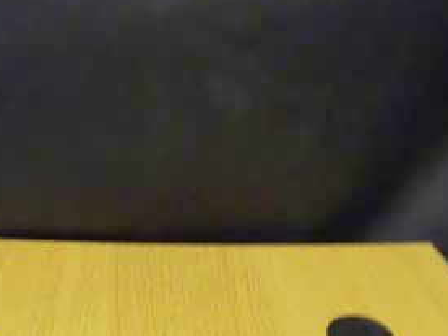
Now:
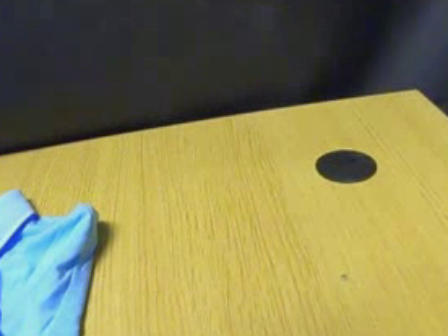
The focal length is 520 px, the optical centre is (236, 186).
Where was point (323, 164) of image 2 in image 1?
[334, 330]
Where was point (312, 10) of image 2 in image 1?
[345, 135]
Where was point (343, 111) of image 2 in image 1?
[355, 261]
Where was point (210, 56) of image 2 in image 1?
[218, 169]
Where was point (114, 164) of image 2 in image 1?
[82, 285]
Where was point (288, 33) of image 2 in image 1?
[311, 157]
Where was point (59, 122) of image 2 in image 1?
[21, 213]
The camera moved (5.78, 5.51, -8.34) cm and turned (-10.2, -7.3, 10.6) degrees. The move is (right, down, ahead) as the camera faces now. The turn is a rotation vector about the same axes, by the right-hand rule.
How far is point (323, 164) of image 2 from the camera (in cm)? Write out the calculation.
Match in image 1: (334, 330)
Lens distortion: too large to triangulate
Depth by eye ~ 45.8 cm
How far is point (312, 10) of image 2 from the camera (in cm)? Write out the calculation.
Match in image 1: (345, 135)
Lens distortion: too large to triangulate
Depth by eye ~ 51.8 cm
